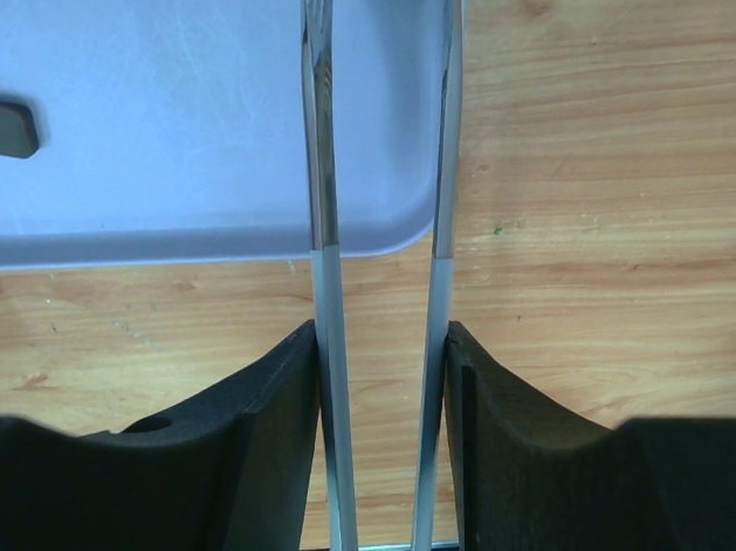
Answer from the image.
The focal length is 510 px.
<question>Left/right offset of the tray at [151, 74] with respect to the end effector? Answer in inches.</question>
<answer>3.2 in to the left</answer>
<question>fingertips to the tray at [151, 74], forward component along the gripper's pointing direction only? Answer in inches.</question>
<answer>3.1 in</answer>
